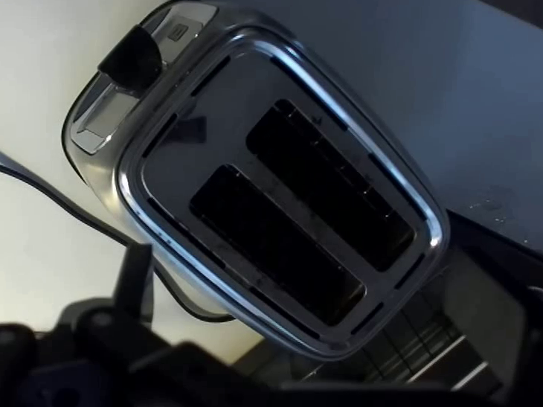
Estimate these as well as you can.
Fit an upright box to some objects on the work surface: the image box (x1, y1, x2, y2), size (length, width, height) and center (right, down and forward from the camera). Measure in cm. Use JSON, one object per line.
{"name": "silver toaster", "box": [62, 0, 449, 359], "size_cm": [24.5, 14.5, 17.7], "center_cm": [-2.6, -2.5, 41.0]}

